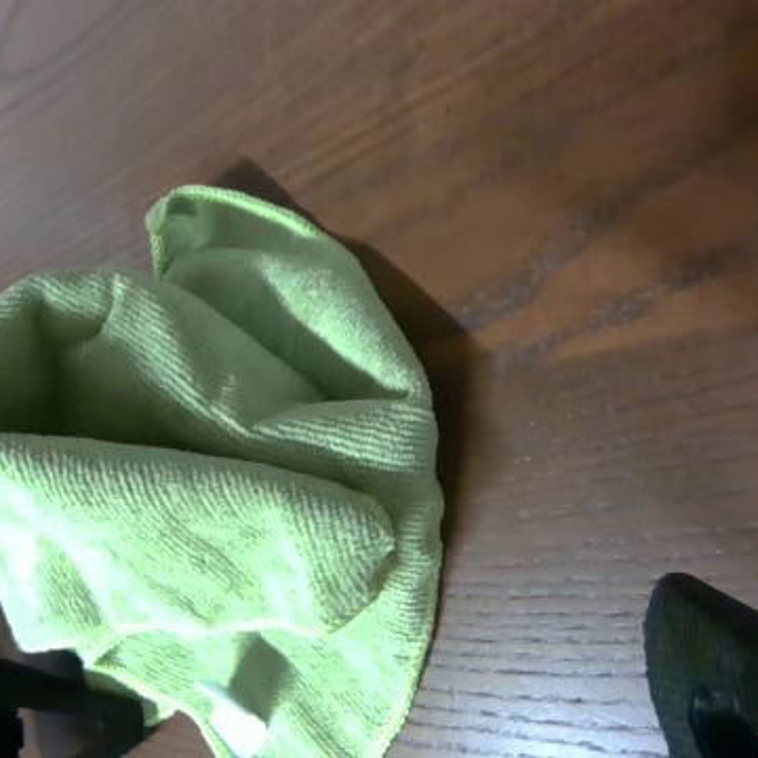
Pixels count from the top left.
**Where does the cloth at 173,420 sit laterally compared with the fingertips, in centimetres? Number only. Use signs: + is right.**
-3.7

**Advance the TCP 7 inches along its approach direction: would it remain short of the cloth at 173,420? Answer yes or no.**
No

